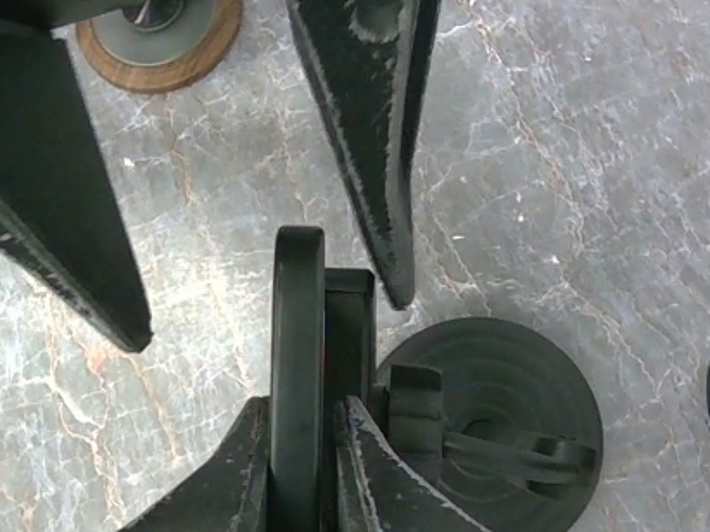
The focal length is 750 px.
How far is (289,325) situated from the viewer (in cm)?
11.0

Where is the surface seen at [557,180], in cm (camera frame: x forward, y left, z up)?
(38.0, -9.9, 4.2)

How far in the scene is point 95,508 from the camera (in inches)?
14.13

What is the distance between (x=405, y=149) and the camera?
145mm

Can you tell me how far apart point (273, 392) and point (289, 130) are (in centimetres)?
30.4

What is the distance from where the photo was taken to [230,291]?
380 mm

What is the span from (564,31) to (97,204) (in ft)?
0.969

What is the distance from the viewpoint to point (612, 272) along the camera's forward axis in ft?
1.205

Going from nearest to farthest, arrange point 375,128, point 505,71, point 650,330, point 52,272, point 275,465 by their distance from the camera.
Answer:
point 275,465 < point 375,128 < point 52,272 < point 650,330 < point 505,71

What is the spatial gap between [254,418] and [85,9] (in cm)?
9.9

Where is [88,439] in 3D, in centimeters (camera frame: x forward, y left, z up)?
(36.7, 13.6, -8.8)

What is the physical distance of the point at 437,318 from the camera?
36.8 centimetres

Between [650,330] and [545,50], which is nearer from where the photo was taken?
[650,330]

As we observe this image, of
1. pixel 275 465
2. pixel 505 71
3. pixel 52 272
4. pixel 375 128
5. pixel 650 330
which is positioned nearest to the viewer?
pixel 275 465

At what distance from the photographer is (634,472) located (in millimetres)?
345

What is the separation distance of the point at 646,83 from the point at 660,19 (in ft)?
0.116

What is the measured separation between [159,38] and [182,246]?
11.3cm

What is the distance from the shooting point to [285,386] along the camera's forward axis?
0.353 feet

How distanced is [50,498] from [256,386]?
0.120 m

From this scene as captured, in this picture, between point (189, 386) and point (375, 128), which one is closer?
point (375, 128)

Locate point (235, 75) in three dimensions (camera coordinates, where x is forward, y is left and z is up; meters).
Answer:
(0.407, 0.065, 0.102)

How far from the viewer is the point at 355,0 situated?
4.36 inches

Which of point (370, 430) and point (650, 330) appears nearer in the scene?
point (370, 430)
